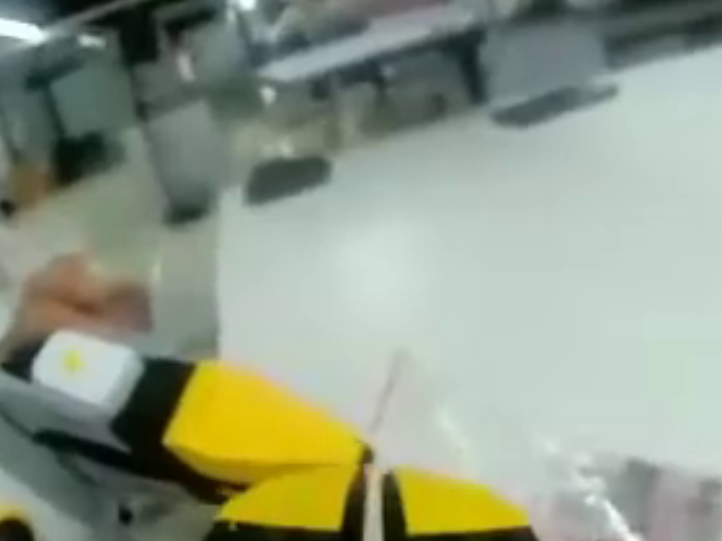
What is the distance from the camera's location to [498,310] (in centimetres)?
27.4

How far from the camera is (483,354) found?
246mm

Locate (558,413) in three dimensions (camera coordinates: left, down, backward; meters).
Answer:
(-0.075, 0.056, -0.197)

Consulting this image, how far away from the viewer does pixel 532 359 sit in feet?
0.759

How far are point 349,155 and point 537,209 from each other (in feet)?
1.141

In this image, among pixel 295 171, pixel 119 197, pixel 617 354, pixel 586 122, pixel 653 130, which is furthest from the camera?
pixel 119 197

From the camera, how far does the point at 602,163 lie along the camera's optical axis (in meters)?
0.421

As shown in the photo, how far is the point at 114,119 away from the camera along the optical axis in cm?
404.1

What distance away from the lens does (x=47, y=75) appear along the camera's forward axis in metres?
3.825

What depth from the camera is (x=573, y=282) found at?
27.7cm

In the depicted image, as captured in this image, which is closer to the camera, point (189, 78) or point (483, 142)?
point (483, 142)

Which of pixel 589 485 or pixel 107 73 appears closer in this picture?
pixel 589 485

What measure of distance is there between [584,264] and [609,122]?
314mm

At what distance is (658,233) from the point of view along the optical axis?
29.4 centimetres

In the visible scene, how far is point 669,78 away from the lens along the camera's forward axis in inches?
26.24

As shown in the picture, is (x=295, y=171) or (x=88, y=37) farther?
(x=88, y=37)

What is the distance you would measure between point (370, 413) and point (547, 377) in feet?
0.251

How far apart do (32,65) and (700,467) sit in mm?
4969

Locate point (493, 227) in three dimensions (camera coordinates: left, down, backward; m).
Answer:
(-0.091, -0.028, -0.368)

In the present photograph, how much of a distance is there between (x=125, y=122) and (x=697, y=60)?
4.236 metres

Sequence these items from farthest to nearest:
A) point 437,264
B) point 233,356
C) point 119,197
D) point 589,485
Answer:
1. point 119,197
2. point 437,264
3. point 233,356
4. point 589,485

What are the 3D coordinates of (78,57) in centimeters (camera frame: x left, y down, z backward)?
(233.4, -170.2, -382.4)

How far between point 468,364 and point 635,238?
14.2cm
